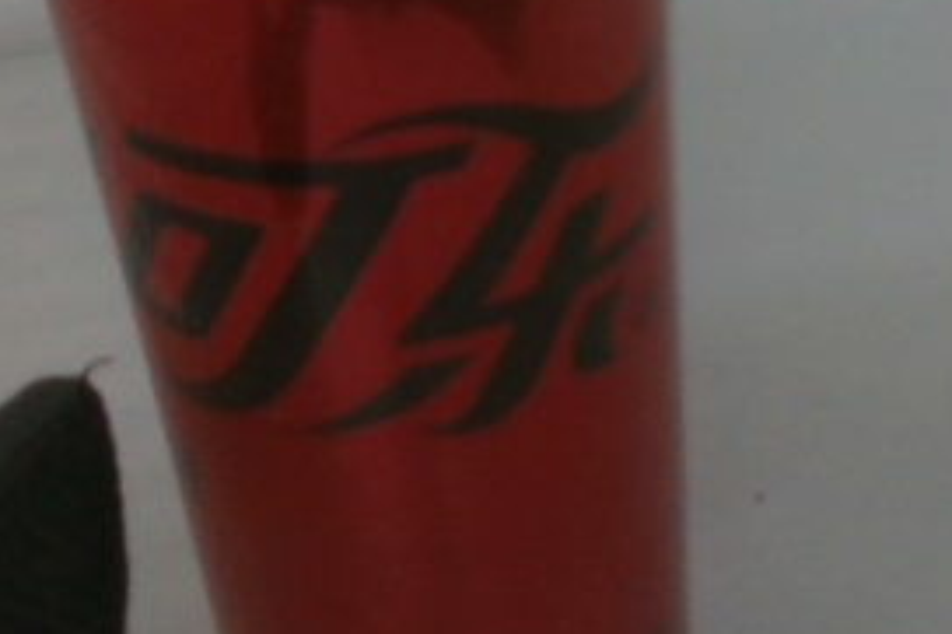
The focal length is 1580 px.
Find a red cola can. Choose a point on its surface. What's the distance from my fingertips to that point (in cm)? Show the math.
Where the fingertips would meet: at (613, 464), depth: about 11.9 cm
Red cola can: at (355, 180), depth: about 12.8 cm
Forward = object depth - fingertip depth = 12.8 - 11.9 = 0.9 cm
Right of the fingertips: about -2.1 cm
Down from the fingertips: about -2.1 cm
Distance = sqrt(forward^2 + right^2 + down^2) = sqrt(0.9^2 + (-2.1)^2 + (-2.1)^2) = 3.1 cm
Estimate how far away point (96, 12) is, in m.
0.13
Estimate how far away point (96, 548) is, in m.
0.11
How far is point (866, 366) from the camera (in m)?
0.29
